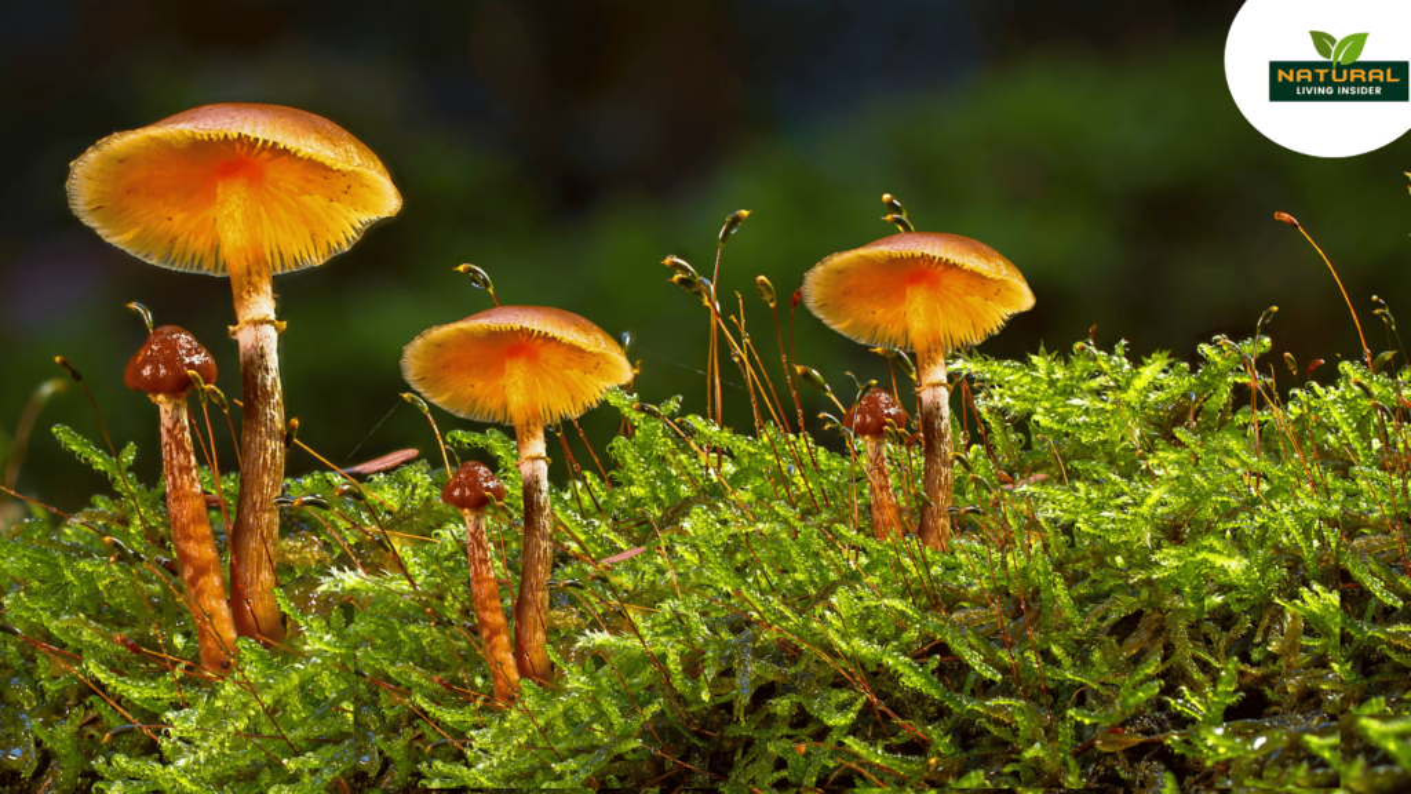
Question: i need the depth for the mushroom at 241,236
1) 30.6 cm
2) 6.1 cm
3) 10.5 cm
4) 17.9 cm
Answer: 3) 10.5 cm

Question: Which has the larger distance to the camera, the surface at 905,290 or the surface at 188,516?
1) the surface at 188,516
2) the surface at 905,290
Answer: 2) the surface at 905,290

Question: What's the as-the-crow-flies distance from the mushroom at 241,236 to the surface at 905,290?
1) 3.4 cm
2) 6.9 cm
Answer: 2) 6.9 cm

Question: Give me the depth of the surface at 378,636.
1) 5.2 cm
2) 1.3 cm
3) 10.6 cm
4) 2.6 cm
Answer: 3) 10.6 cm

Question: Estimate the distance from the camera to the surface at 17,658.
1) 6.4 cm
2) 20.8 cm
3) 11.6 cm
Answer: 3) 11.6 cm

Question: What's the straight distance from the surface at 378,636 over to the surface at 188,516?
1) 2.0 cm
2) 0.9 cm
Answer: 1) 2.0 cm

